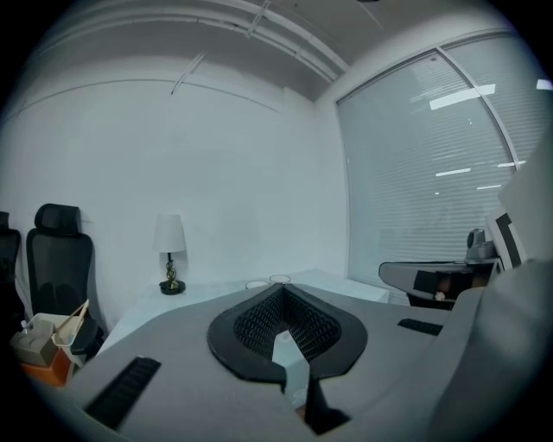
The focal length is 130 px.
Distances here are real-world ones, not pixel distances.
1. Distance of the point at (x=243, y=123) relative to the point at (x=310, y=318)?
about 112.4 centimeters
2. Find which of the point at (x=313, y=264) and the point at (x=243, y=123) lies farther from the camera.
the point at (x=313, y=264)
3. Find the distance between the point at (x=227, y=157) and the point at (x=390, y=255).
about 120.4 centimeters
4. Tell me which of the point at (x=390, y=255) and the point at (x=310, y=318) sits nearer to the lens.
the point at (x=310, y=318)
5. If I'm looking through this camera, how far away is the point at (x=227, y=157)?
about 76.1 centimeters
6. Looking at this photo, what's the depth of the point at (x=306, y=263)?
about 104.8 centimeters
